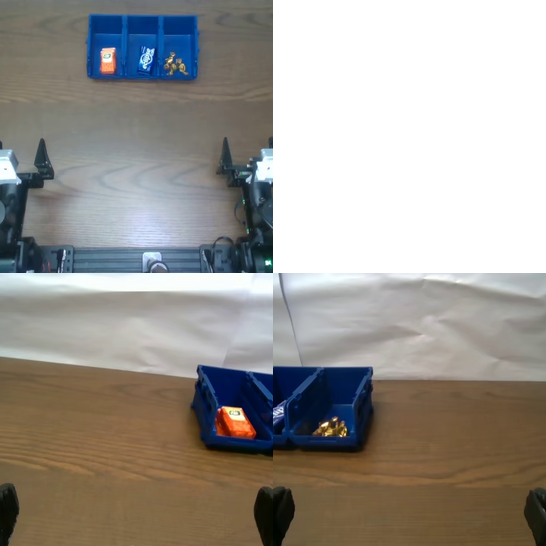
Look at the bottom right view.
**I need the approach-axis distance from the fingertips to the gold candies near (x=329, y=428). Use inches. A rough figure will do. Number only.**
11

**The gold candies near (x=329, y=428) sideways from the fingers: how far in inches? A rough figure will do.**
left by 6

